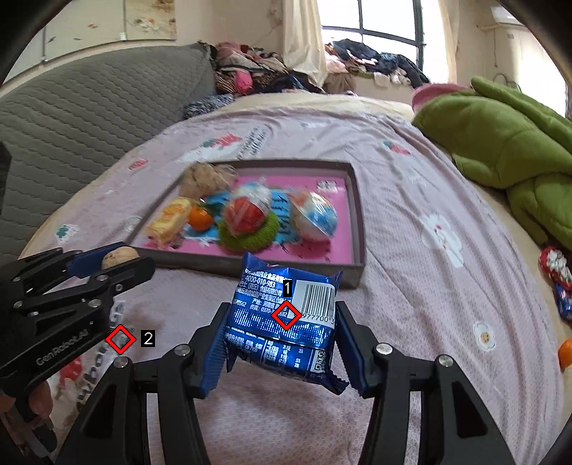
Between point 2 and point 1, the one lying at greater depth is point 2.
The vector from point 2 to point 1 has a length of 202 mm.
